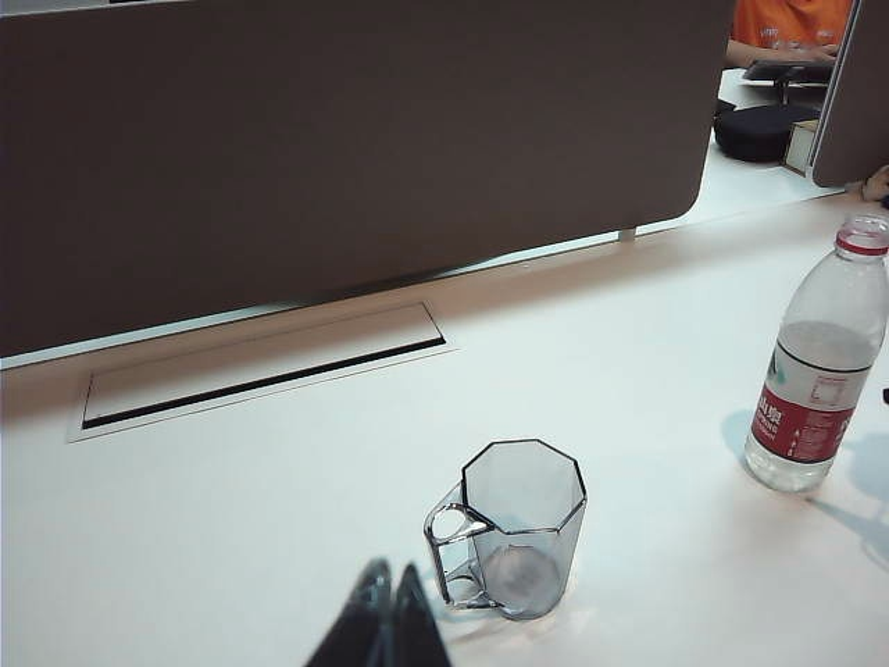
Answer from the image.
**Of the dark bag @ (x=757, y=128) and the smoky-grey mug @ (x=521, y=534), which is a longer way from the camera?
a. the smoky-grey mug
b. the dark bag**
b

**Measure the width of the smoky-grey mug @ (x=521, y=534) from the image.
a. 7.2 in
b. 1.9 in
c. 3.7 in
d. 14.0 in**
c

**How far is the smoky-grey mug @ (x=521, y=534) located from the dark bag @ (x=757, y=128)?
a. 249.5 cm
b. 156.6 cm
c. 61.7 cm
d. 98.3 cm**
d

